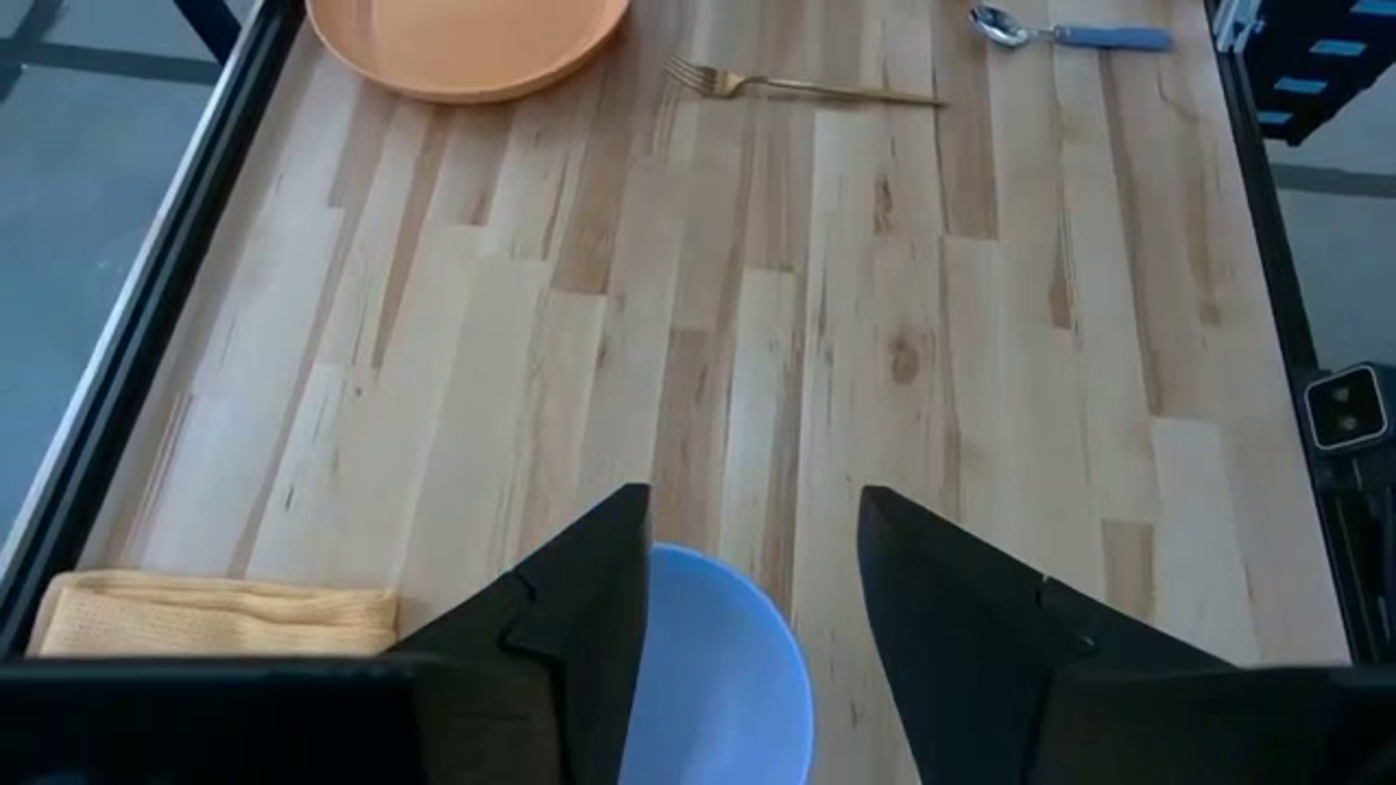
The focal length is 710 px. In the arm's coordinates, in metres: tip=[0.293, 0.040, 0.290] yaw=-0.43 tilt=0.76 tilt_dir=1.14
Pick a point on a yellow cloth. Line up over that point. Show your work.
Yellow cloth: pixel (114, 611)
Going straight down, the gripper lands at: (723, 650)
Offset right in the image ≈ -0.321 m
Offset up in the image ≈ 0.018 m
Image right, in the arm's axes = (cos(yaw), sin(yaw)) = (cos(-0.43), sin(-0.43)) = (0.909, -0.417)
Image up, in the arm's axes = (-sin(yaw), cos(yaw)) = (0.417, 0.909)
Move = offset right * image right + offset up * image up = -0.321 * (0.909, -0.417) + 0.018 * (0.417, 0.909) = (-0.284, 0.150) m
Target = tip + move = (0.293, 0.040) + (-0.284, 0.150) = (0.009, 0.190) m
Distance to move = sqrt((-0.284)^2 + 0.150^2) = 0.321 m
Lined up before moving (within 0.02 m)? 0.321 >= 0.02, so no
